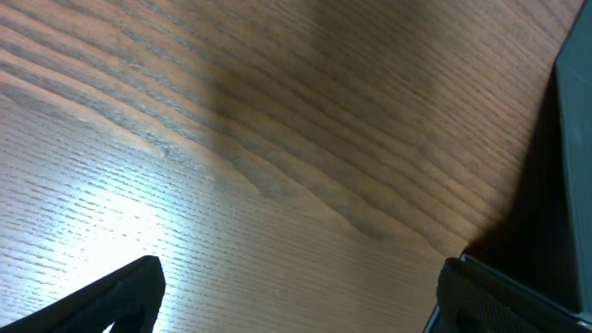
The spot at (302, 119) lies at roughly 187 millimeters from the camera.
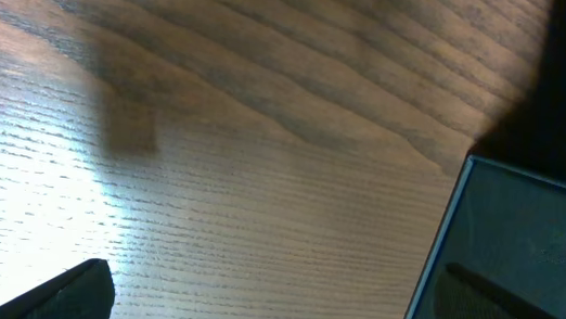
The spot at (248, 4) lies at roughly 132 millimeters from the camera.
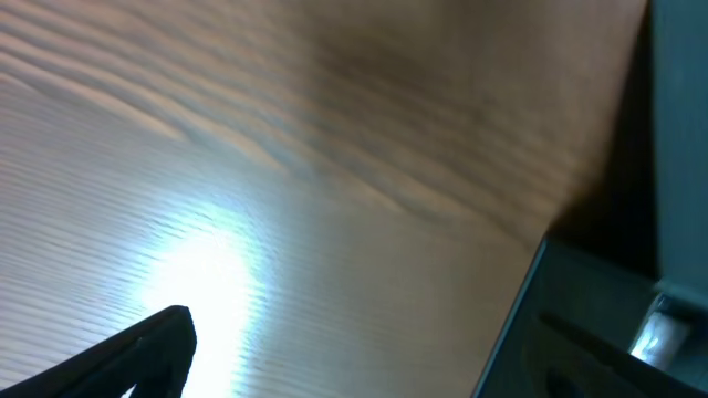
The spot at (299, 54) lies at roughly 200 millimeters from the camera.
